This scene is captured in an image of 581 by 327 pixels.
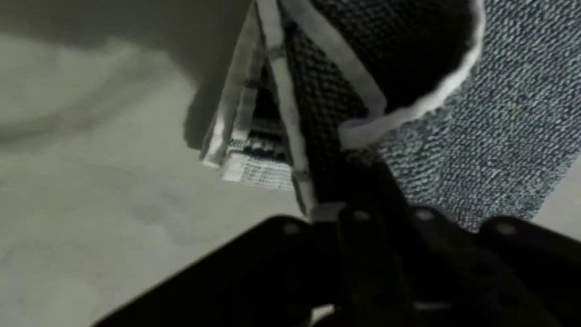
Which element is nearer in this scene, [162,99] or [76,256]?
[162,99]

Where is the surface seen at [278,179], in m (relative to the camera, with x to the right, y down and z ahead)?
(-0.007, 0.008, 0.255)

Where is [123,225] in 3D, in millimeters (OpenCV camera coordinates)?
(-90, 33, 264)

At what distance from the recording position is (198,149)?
0.805ft

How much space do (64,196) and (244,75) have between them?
0.110 metres

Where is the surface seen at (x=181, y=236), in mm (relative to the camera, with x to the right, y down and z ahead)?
(-61, 41, 277)

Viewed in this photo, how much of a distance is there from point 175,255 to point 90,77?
118 mm

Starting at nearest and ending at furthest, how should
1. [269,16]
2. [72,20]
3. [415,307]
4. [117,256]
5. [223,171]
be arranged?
[415,307] < [269,16] < [72,20] < [223,171] < [117,256]

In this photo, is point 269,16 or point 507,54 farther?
point 507,54

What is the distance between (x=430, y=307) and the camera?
10.1 cm

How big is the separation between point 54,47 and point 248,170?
10.6cm

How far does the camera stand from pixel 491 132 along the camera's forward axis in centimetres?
25.5

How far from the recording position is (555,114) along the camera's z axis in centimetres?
26.2

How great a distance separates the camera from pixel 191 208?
26.6 cm

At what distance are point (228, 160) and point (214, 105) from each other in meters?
0.030

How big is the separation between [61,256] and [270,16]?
0.638 feet

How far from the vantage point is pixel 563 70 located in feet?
0.806

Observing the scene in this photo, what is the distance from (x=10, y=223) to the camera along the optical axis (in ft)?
0.809

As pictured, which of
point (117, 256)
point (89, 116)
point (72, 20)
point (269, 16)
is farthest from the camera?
point (117, 256)

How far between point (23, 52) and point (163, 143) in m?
0.072

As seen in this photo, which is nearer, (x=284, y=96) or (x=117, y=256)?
(x=284, y=96)

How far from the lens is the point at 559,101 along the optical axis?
0.257 m

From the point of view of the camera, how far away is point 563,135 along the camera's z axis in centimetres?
27.4
